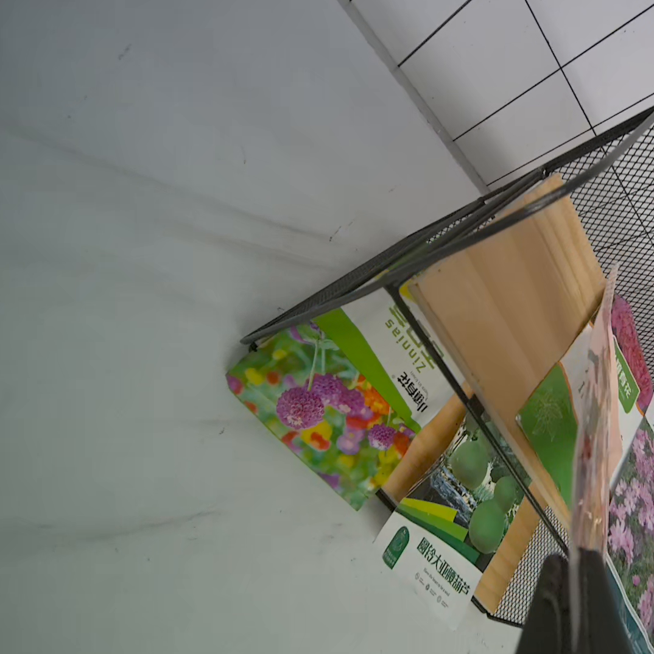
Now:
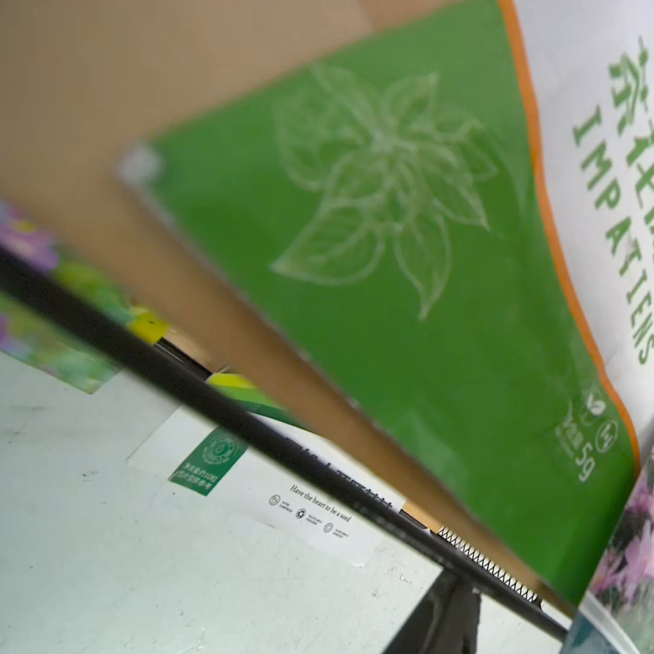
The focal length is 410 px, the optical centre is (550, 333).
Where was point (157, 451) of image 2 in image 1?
[375, 545]
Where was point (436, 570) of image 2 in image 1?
[501, 639]
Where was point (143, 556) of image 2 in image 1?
[367, 608]
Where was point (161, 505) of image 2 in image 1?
[375, 577]
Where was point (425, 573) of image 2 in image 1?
[494, 641]
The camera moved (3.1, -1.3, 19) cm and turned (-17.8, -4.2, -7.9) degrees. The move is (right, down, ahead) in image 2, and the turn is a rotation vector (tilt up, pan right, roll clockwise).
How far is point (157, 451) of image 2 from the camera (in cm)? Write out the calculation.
Match in image 1: (375, 545)
Lens distortion: small, but non-square pixels can throw off triangulation
Depth ≈ 15.9 cm
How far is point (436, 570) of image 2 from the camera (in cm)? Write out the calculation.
Match in image 1: (501, 639)
Lens distortion: small, but non-square pixels can throw off triangulation
Depth ≈ 27.7 cm
